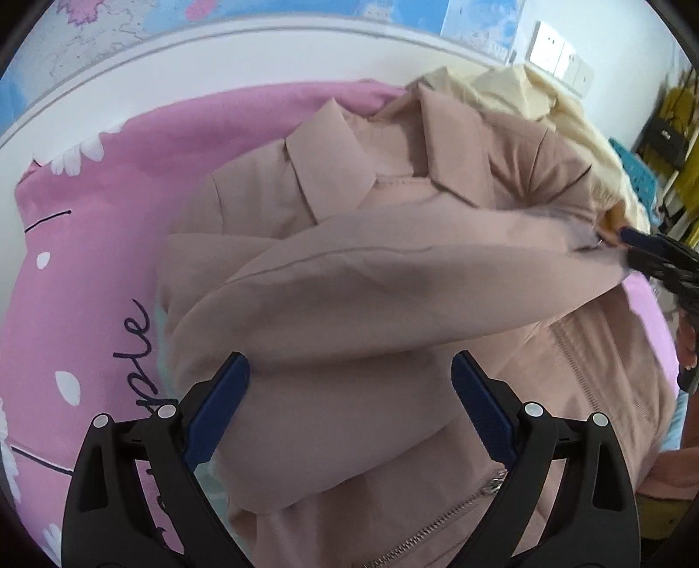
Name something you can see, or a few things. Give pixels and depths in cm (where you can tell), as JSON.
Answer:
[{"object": "blue crate", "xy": [638, 171]}, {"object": "dusty-pink zip jacket", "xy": [393, 280], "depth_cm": 10.8}, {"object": "pink bedsheet", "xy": [88, 245]}]

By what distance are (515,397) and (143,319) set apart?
20.6 cm

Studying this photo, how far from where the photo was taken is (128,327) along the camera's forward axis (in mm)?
136

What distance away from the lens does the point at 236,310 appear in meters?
0.108

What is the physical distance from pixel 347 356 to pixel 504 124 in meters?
0.281

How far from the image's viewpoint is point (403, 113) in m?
0.248

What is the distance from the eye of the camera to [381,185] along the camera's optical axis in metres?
0.222

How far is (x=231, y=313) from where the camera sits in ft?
0.354

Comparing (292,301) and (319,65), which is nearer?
(292,301)

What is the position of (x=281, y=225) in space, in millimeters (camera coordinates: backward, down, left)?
(-171, -38, 44)

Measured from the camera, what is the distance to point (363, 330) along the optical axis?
0.352ft

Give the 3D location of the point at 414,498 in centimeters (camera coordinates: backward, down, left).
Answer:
(-10.0, 10.7, -3.3)

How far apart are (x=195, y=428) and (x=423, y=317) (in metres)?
0.093

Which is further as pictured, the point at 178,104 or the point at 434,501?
the point at 178,104

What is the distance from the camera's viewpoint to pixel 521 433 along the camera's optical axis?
0.193ft

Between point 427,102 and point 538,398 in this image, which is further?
point 427,102

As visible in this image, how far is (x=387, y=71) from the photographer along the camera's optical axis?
252mm

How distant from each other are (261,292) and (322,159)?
0.128 meters
